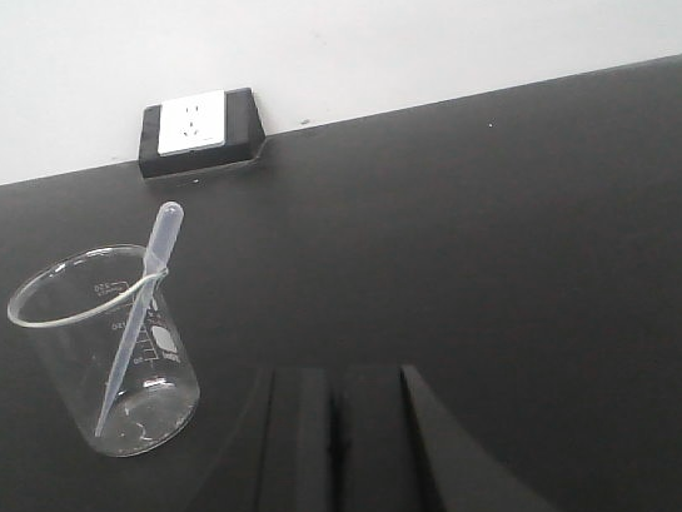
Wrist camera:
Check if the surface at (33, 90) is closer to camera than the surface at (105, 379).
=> no
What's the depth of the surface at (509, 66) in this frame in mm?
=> 783
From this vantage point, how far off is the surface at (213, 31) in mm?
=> 780
